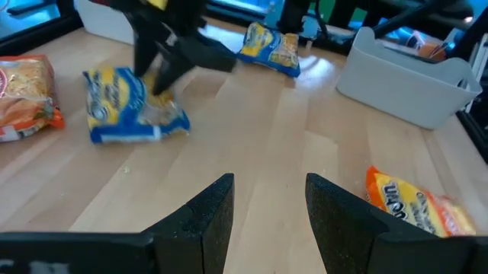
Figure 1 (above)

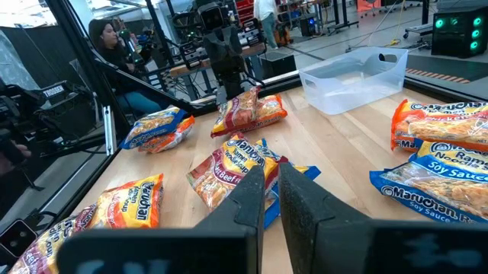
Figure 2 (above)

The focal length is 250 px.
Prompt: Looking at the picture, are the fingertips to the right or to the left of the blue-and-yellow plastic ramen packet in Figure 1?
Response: right

